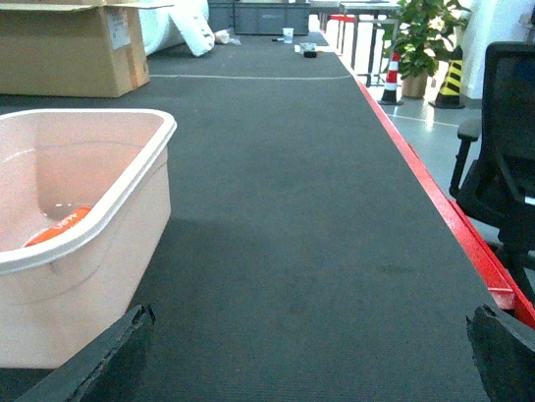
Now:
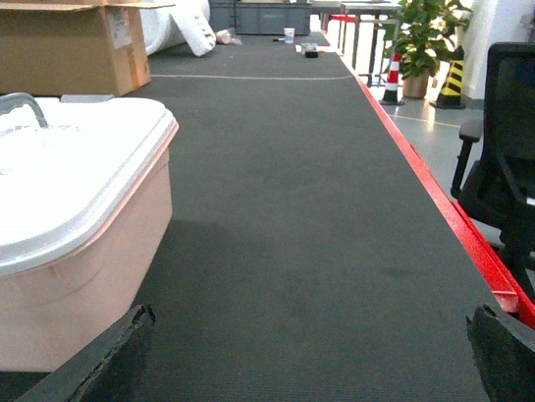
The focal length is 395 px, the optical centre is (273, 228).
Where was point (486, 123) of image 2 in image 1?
[484, 122]
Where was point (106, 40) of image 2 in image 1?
[105, 41]
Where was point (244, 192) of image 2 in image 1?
[243, 191]
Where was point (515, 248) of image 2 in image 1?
[514, 247]
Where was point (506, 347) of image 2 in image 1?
on the gripper
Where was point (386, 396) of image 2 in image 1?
[382, 392]
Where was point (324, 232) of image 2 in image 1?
[322, 230]
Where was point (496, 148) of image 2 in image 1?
[494, 148]
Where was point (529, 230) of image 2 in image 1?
[527, 229]
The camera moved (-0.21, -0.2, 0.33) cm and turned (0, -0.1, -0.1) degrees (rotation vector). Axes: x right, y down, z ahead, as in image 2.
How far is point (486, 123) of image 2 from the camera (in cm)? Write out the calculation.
In image 1: (484, 122)
Lens distortion: small
Corrected for the turn = (484, 122) rotated by (0, 0.1, 0.1) degrees = (485, 122)
Parallax in x = 485 - 486 = -1 px, too small to triangulate
Depth by eye ~ 131.0 cm
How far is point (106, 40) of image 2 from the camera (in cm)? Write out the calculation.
In image 1: (105, 41)
Lens distortion: small
Corrected for the turn = (105, 41) rotated by (0, 0.1, 0.1) degrees = (106, 41)
Parallax in y = 41 - 40 = 1 px, too small to triangulate
Depth by eye ~ 111.2 cm
